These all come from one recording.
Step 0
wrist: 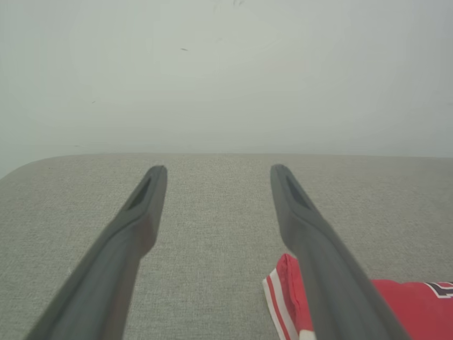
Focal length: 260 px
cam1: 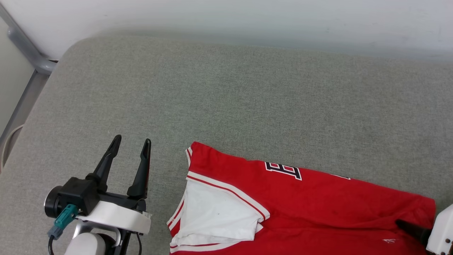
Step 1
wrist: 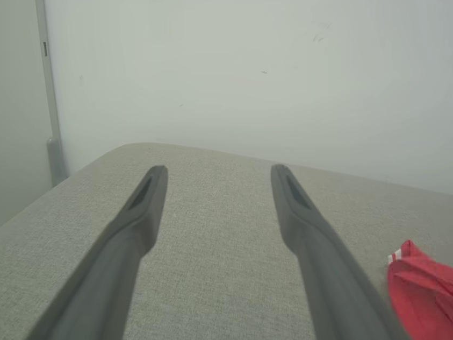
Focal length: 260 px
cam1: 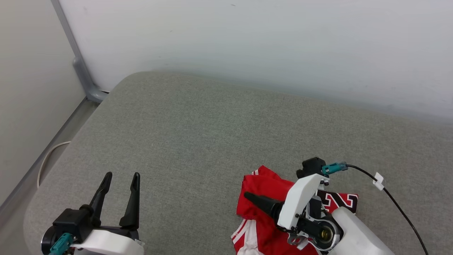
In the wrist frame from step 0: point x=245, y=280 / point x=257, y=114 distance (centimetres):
42.8
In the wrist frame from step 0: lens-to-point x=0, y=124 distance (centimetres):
60.0
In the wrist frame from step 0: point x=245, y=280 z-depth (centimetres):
24.8
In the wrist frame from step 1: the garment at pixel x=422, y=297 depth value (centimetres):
25.3
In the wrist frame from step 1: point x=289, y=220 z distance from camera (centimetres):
8.3
